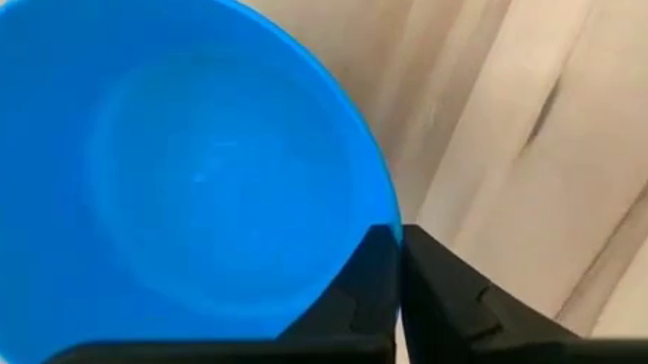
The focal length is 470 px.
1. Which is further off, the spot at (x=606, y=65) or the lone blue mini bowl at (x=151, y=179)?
lone blue mini bowl at (x=151, y=179)
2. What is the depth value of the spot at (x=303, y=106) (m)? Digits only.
0.133
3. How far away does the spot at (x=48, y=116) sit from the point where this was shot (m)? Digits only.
0.132
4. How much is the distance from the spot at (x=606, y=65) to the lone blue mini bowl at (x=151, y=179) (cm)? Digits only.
13.9
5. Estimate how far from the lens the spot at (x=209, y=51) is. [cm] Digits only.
13.2
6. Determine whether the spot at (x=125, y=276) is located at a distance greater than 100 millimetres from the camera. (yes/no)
yes
